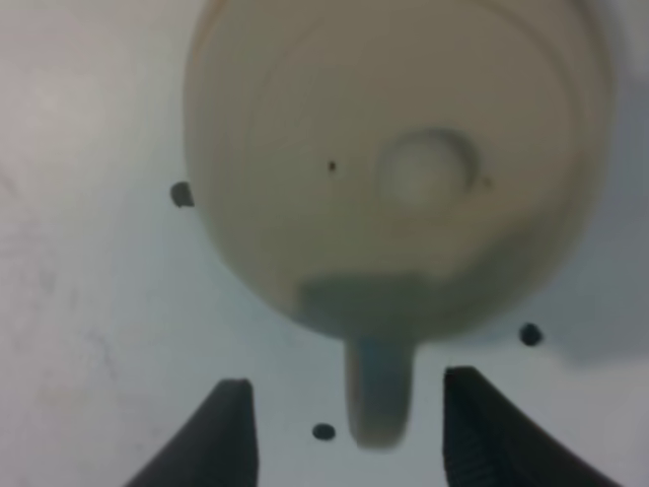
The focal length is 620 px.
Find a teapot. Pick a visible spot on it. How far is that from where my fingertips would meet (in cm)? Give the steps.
Where the fingertips would meet: at (339, 398), depth ≈ 12.0 cm
Teapot: at (394, 153), depth ≈ 16.7 cm
Forward = object depth - fingertip depth = 16.7 - 12.0 = 4.7 cm
Right of the fingertips ≈ 1.6 cm
Down from the fingertips ≈ -5.4 cm
Total distance = √(forward² + right² + down²) = √(4.7² + 1.6² + (-5.4)²) = 7.3 cm
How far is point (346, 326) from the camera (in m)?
0.185
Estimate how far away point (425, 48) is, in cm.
15.9
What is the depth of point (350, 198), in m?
0.171
